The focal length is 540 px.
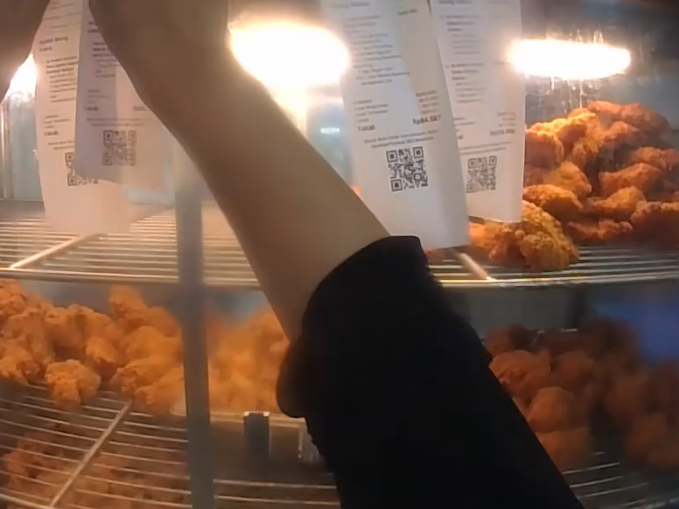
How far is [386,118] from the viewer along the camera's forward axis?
267mm

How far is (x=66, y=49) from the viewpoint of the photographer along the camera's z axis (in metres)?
0.27

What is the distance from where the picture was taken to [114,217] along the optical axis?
0.30 meters

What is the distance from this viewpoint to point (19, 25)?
227 millimetres

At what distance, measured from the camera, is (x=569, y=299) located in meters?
0.97

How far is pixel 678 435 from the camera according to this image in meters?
0.47

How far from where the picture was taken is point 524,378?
1.955 ft

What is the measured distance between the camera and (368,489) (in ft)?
0.59

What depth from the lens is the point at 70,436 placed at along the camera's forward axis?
64.3cm

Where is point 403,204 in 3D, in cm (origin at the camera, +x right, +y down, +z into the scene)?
(3.3, -2.5, 27.3)
